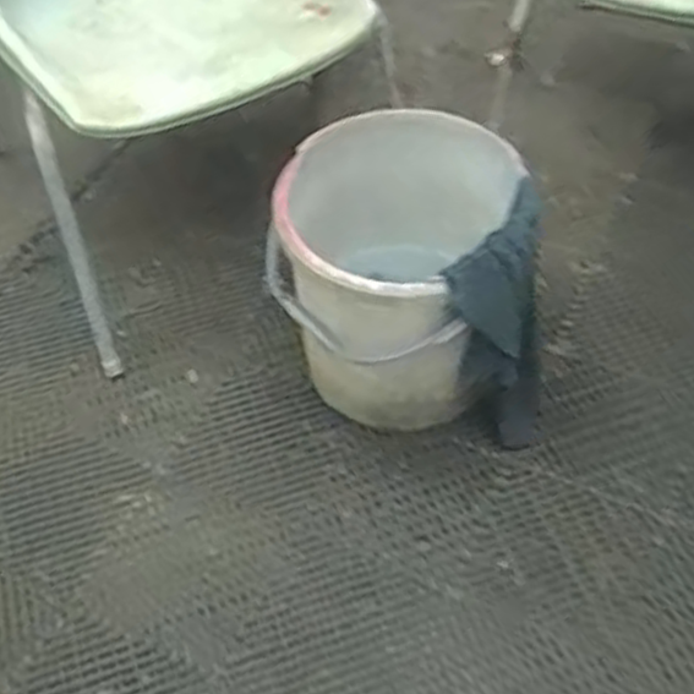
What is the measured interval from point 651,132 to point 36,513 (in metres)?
1.114

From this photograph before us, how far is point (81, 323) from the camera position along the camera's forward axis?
1.356 m

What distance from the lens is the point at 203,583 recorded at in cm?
111.8

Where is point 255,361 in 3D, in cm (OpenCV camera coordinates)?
(-12.9, 2.0, 132.0)

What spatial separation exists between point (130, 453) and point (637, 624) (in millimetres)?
652

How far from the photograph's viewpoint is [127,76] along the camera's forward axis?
1187mm

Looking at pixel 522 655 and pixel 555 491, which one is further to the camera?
pixel 555 491

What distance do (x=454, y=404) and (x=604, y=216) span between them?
472 millimetres

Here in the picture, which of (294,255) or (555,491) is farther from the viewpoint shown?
(555,491)

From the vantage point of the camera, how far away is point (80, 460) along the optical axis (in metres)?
1.233

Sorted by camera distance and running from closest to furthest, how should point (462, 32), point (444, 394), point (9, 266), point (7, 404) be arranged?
1. point (444, 394)
2. point (7, 404)
3. point (9, 266)
4. point (462, 32)

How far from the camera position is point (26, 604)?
3.613 ft

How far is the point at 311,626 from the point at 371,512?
15.8cm

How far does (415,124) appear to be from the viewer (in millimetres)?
1126

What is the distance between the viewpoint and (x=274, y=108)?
5.121 feet

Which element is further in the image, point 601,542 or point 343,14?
point 343,14

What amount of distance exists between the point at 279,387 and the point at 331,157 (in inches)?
12.63

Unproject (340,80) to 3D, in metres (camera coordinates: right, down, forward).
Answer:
(-0.011, -0.417, 1.472)

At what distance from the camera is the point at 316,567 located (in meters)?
1.121

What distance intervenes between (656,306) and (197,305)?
0.664 metres

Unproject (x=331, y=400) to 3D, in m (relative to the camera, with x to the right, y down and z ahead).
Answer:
(-0.022, 0.070, 1.226)

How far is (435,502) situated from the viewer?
116.7 cm

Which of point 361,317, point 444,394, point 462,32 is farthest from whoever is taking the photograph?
point 462,32
